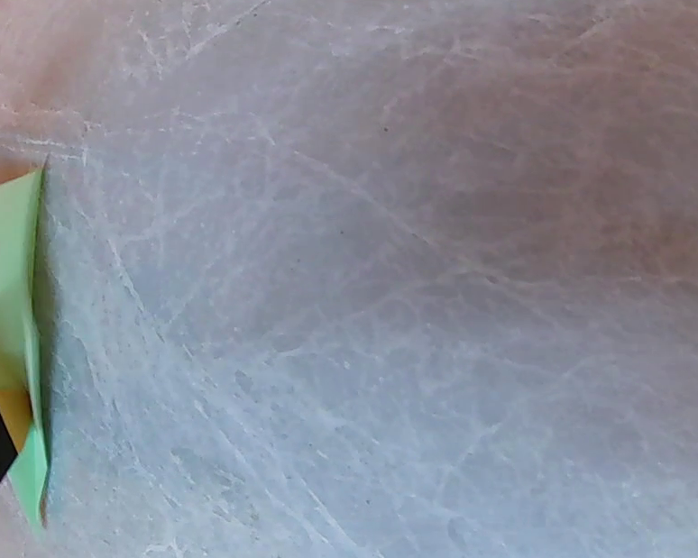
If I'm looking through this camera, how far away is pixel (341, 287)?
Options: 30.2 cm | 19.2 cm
19.2 cm
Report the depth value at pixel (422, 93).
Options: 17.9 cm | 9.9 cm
17.9 cm
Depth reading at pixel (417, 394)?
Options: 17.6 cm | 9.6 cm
17.6 cm
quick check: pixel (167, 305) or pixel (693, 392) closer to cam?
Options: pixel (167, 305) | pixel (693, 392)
pixel (693, 392)
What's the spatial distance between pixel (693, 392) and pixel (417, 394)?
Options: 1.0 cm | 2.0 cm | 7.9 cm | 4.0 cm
7.9 cm
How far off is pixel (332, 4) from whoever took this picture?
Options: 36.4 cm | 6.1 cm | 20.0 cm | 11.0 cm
20.0 cm
